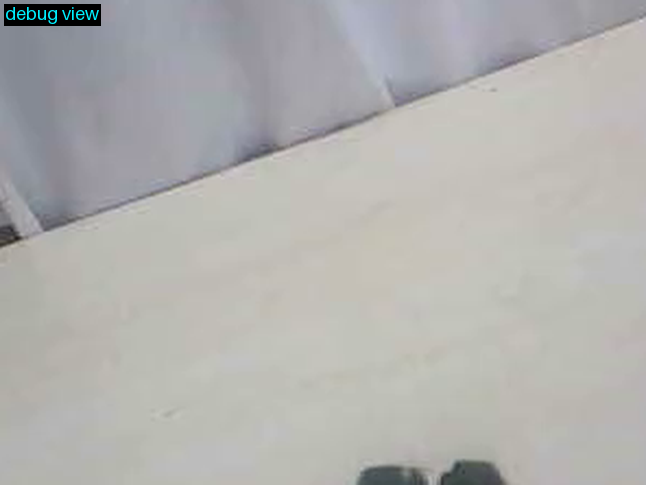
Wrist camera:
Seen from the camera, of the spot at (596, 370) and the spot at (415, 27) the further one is the spot at (415, 27).
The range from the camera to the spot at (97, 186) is 27.4 inches.
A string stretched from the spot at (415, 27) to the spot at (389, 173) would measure 4.3 inches.
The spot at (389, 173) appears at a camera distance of 24.1 inches.
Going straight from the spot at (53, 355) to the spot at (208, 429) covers 5.3 inches.
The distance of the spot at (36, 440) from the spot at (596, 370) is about 10.2 inches.
